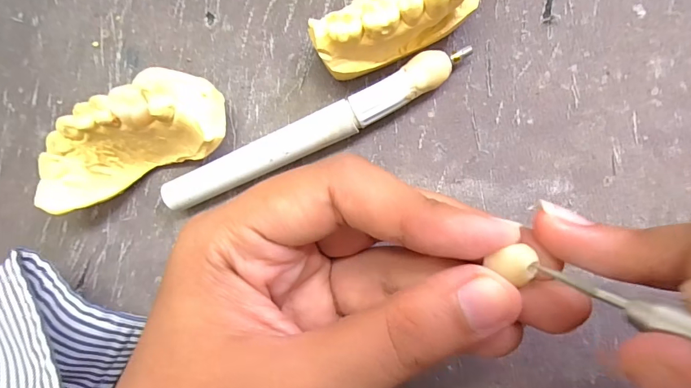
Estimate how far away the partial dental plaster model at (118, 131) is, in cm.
14.3
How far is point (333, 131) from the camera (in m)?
0.134
